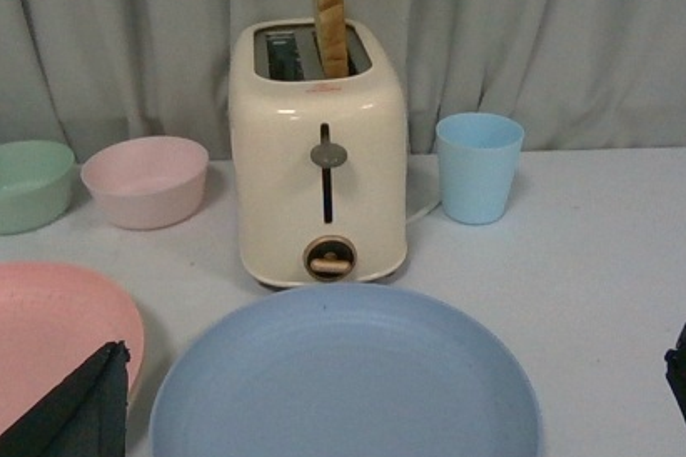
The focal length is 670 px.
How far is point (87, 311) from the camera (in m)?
0.493
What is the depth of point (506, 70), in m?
0.652
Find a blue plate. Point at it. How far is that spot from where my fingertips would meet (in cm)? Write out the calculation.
Where the fingertips would meet: at (370, 345), depth ~ 10.0 cm
Blue plate: at (344, 431), depth ~ 40.2 cm
Ahead = object depth - fingertip depth = 40.2 - 10.0 = 30.2 cm
Right of the fingertips ~ 0.8 cm
Down from the fingertips ~ 12.0 cm
Straight-line distance = sqrt(ahead**2 + right**2 + down**2) = sqrt(30.2**2 + 0.8**2 + 12.0**2) = 32.5 cm
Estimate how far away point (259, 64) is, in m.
0.520
